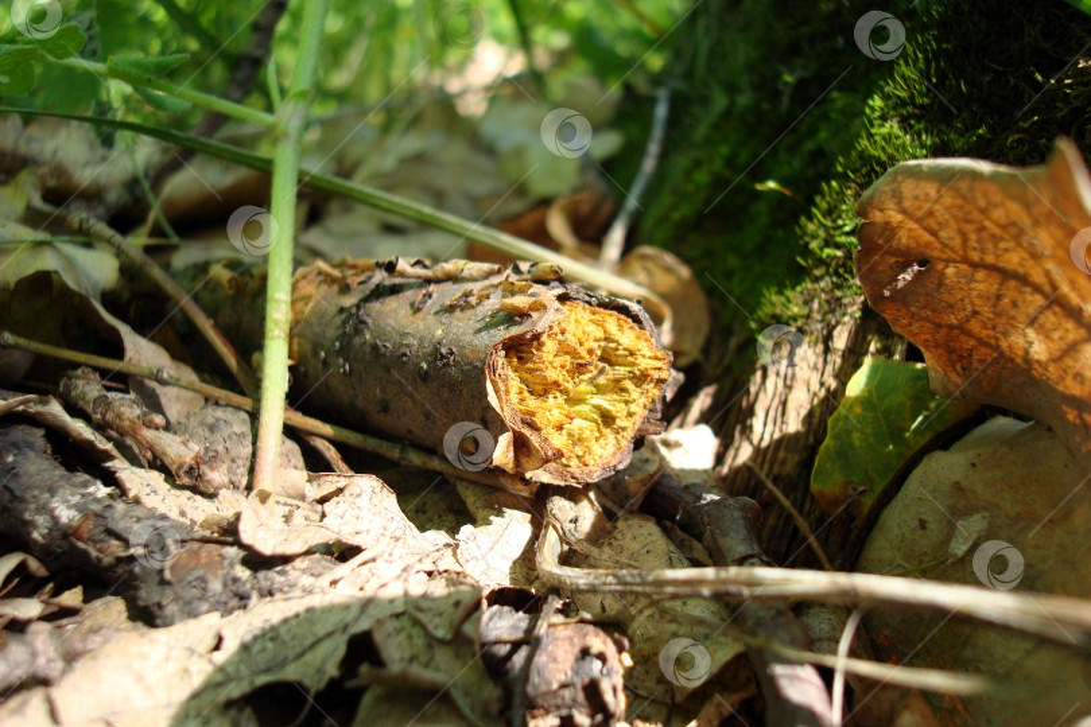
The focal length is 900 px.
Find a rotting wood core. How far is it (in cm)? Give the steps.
Pixel: (586, 383)
Edge pixels: (540, 432), (637, 326)
Size in the image = √((637 - 540)² + (432 - 326)²) = 144 px
Actual size ≈ 3.3 cm
Distance = focal length × actual size / size in the image = 900 × 3.3 / 144 = 20.6 cm
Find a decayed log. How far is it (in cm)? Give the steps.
Pixel: (469, 360)
Edge pixels: (202, 303), (659, 400)
Size in the image = √((659 - 202)² + (400 - 303)²) = 467 px
Actual size ≈ 10.8 cm
Distance = focal length × actual size / size in the image = 900 × 10.8 / 467 = 20.8 cm
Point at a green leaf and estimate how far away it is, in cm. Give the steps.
Pixel: (880, 432)
Edge pixels: (819, 504), (927, 369)
Size in the image = √((927 - 819)² + (504 - 369)²) = 173 px
Actual size ≈ 4.0 cm
Distance = focal length × actual size / size in the image = 900 × 4.0 / 173 = 20.8 cm
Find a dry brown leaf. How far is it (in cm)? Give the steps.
Pixel: (336, 523)
Edge pixels: (239, 524), (411, 523)
Size in the image = √((411 - 239)² + (524 - 523)²) = 172 px
Actual size ≈ 3.8 cm
Distance = focal length × actual size / size in the image = 900 × 3.8 / 172 = 19.9 cm
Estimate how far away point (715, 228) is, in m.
0.312
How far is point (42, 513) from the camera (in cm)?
18.2
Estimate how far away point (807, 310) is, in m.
0.247
